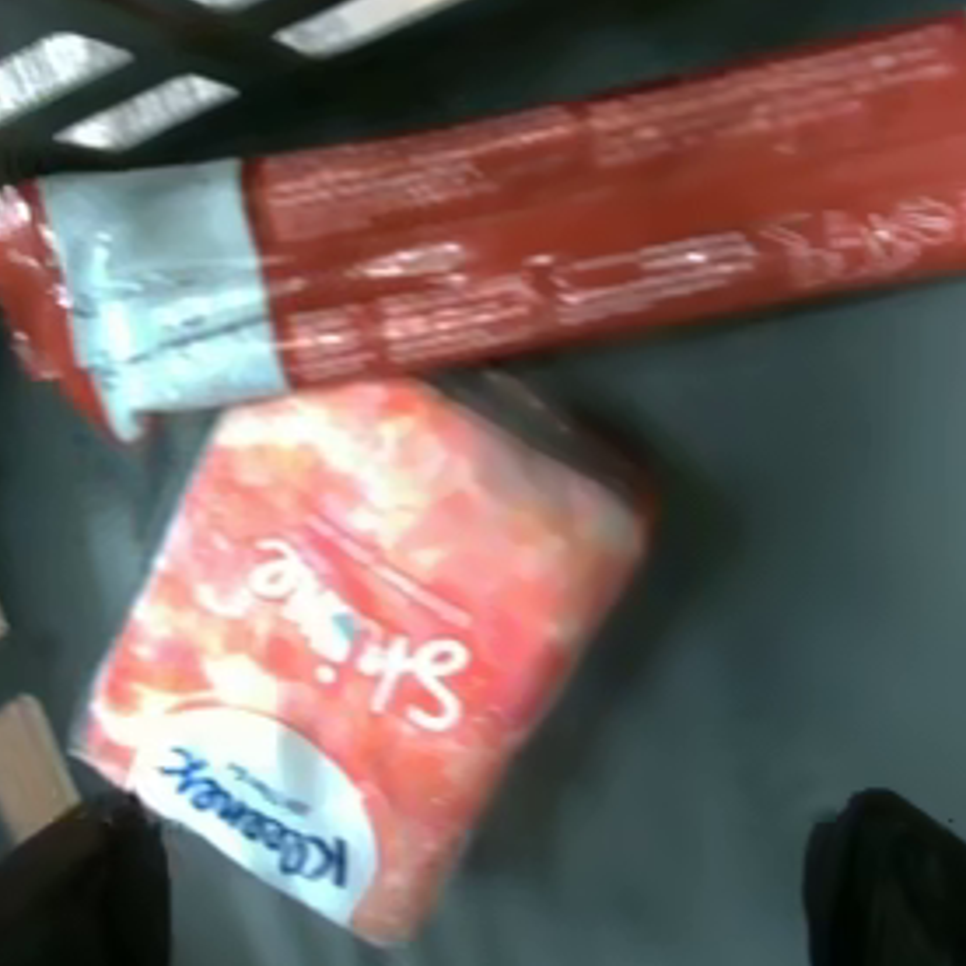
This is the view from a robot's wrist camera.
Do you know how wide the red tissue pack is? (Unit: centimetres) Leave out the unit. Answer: 5.3
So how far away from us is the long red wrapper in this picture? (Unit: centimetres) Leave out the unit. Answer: 12.7
